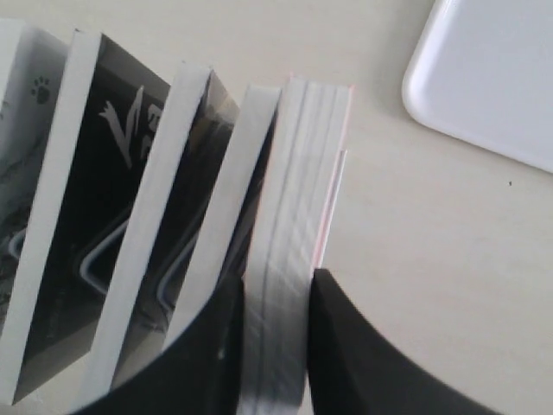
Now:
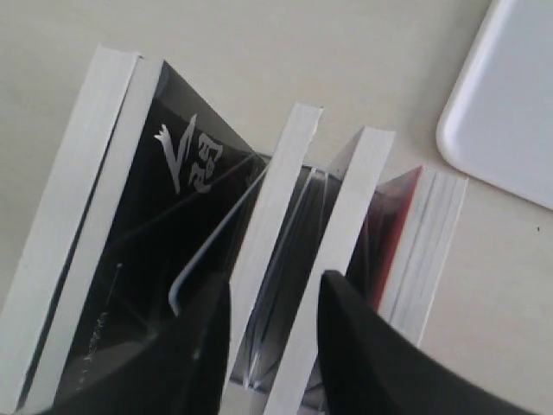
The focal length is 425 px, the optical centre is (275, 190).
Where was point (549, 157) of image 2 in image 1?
[522, 107]
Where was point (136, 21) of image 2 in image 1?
out of view
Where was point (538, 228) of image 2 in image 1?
[510, 183]
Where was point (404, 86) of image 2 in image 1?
[369, 40]
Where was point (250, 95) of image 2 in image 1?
[210, 61]
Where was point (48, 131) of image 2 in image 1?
hidden
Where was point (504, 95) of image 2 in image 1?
[474, 43]
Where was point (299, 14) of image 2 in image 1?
out of view
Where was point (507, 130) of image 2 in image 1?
[478, 81]
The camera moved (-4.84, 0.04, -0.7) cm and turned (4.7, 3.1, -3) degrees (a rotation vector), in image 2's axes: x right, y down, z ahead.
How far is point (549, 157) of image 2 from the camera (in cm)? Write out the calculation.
Match in image 1: (522, 107)
Lens distortion: small
Without the rotation = (522, 107) rotated by (-4.7, -3.1, 3) degrees = (493, 156)
Parallax in x = 493 − 549 = -56 px
Pixels from centre = 493 − 275 = 218 px
Depth = (focal length × move right − pixels from centre × move ahead) ÷ parallax = (425 × (-4.84) − 218 × (-0.7)) ÷ (-56) = (-2057 − (-152.6)) ÷ (-56) = -1904.4 ÷ (-56) = 34.0 cm
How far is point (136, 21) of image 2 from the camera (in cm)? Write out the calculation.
Match in image 1: out of view, so can't triangulate
Depth by eye ≈ 39.8 cm
